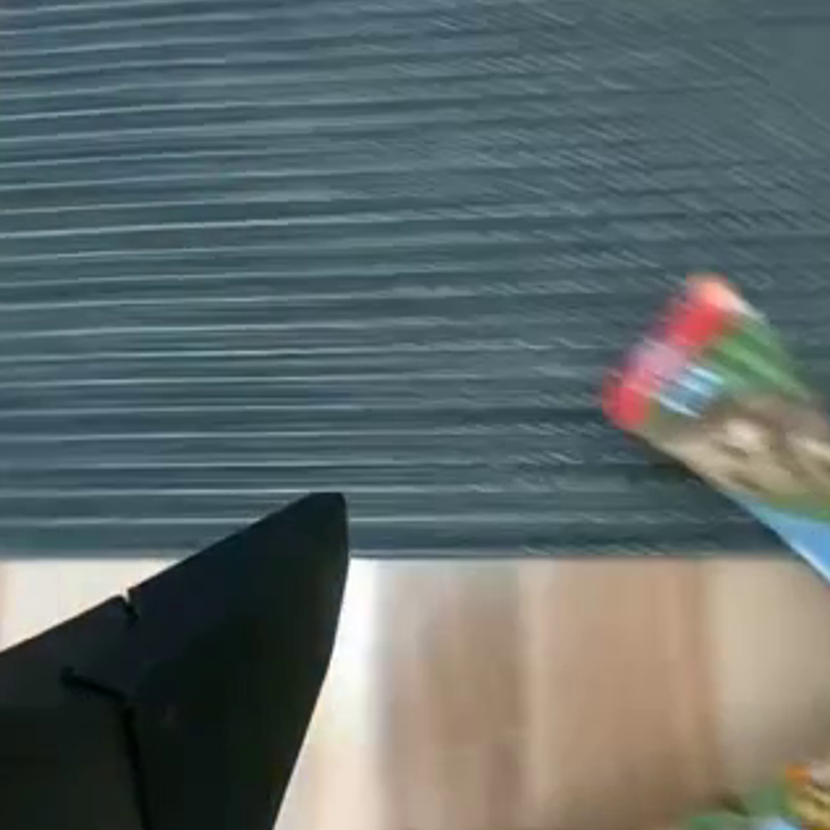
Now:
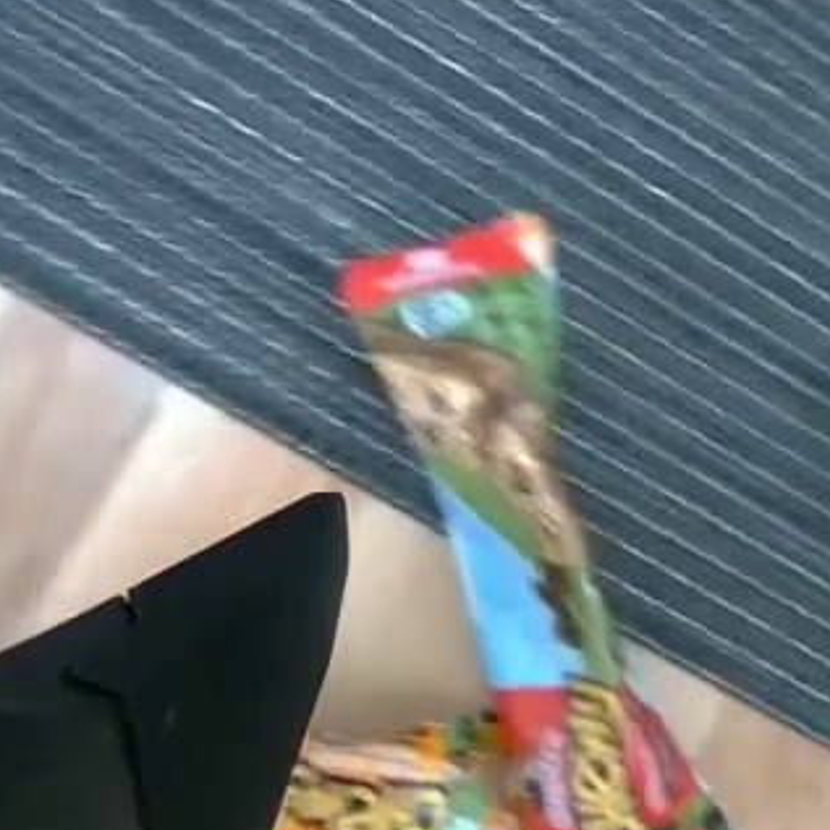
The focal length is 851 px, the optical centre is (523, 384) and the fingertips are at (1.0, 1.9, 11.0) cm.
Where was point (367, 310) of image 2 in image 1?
[641, 419]
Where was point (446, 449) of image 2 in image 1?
[767, 486]
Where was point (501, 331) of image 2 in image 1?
[746, 373]
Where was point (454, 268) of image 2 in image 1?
[679, 349]
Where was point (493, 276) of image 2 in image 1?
[718, 339]
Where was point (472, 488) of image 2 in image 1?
[808, 502]
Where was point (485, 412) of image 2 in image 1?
[777, 440]
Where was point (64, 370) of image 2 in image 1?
[442, 595]
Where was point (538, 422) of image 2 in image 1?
[821, 424]
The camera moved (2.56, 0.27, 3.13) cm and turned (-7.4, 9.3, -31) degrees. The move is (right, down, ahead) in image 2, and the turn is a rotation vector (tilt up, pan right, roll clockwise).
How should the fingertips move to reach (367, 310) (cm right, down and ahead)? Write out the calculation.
In image 1: (641, 419)
Lens distortion: small
Without the rotation = (641, 419) rotated by (7.4, -9.3, 31) degrees = (503, 333)
Disparity in x = 503 - 367 = 136 px
Pixels from centre = 503 - 523 = -20 px
Depth = (focal length · move right - pixels from centre · move ahead) / disparity = (851 · 2.56 - (-20) · 3.13) / 136 = (2178.56 - (-62.6)) / 136 = 2241.16 / 136 = 16.5 cm
Right of the camera = (x - centre x) · depth / focal length = (367 - 523) · 16.5 / 851 = -3.0 cm
Down from the camera = (y - centre y) · depth / focal length = (310 - 384) · 16.5 / 851 = -1.4 cm
From the fingertips = (right, down, depth) - fingertips = (-3.0, -1.4, 16.5) - (1.0, 1.9, 11.0) = (-4.0, -3.3, 5.5) cm
Between the fingers? no
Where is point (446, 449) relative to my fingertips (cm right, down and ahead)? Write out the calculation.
In image 1: (767, 486)
Lens distortion: small
Without the rotation = (767, 486) rotated by (7.4, -9.3, 31) degrees = (572, 450)
Disparity in x = 572 - 446 = 126 px
Pixels from centre = 572 - 523 = 49 px
Depth = (focal length · move right - pixels from centre · move ahead) / disparity = (851 · 2.56 - 49 · 3.13) / 126 = (2178.56 - 153.37) / 126 = 2025.19 / 126 = 16.1 cm
Right of the camera = (x - centre x) · depth / focal length = (446 - 523) · 16.1 / 851 = -1.5 cm
Down from the camera = (y - centre y) · depth / focal length = (449 - 384) · 16.1 / 851 = 1.2 cm
From the fingertips = (right, down, depth) - fingertips = (-1.5, 1.2, 16.1) - (1.0, 1.9, 11.0) = (-2.5, -0.7, 5.1) cm
Between the fingers? no
